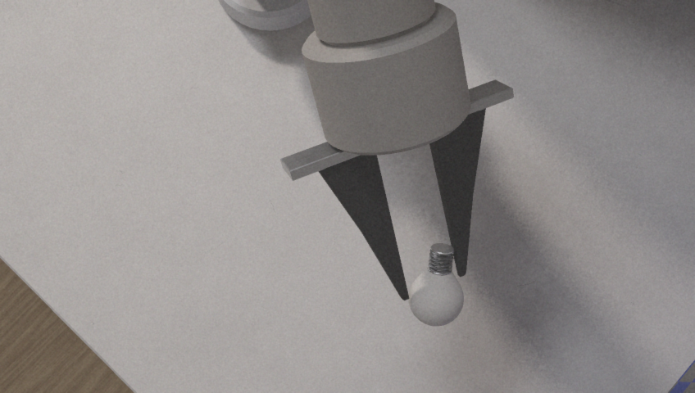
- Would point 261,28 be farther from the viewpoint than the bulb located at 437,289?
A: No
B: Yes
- B
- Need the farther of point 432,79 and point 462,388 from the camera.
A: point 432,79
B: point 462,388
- B
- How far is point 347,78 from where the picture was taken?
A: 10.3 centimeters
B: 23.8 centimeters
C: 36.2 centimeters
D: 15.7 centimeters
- C
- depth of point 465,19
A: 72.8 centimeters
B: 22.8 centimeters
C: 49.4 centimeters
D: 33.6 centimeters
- A
